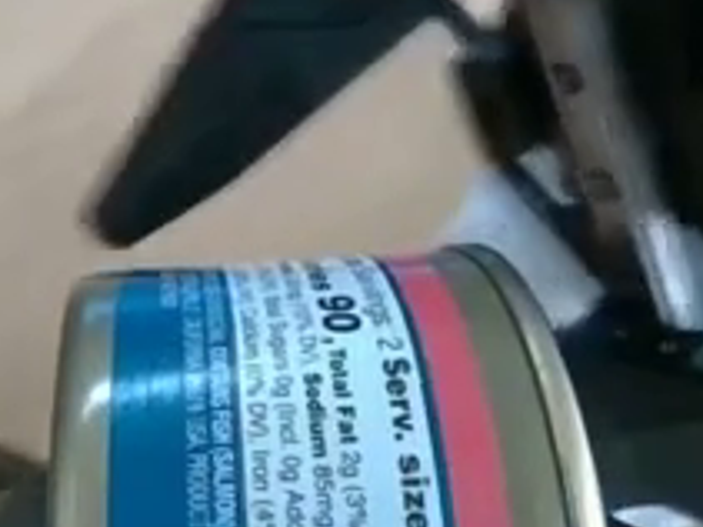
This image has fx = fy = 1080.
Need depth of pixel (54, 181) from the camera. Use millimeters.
Around 238 mm.
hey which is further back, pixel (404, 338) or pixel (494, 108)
Pixel (494, 108).
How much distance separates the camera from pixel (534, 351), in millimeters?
Around 92 mm.
